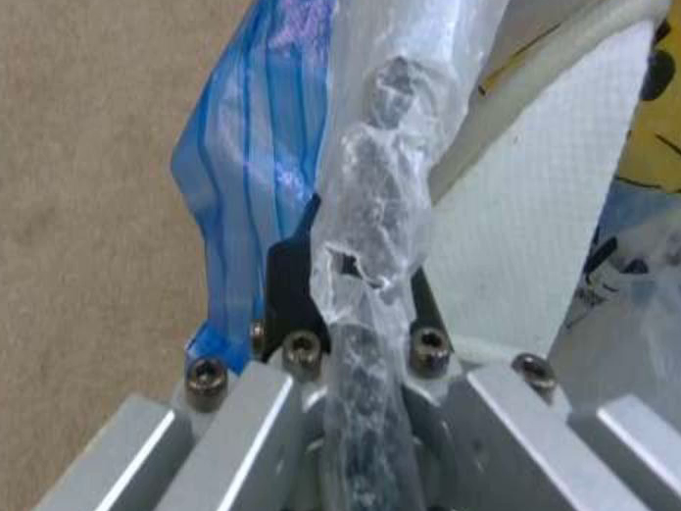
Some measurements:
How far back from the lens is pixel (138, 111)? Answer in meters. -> 0.517 meters or so.
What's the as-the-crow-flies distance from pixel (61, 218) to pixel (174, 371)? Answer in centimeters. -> Estimated: 16.9 centimeters.
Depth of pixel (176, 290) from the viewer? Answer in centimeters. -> The camera is 46.3 centimeters from pixel (176, 290).
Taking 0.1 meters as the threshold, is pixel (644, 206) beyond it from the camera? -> yes
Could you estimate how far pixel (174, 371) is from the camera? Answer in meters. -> 0.438 meters.
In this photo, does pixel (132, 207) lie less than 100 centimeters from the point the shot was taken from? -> yes
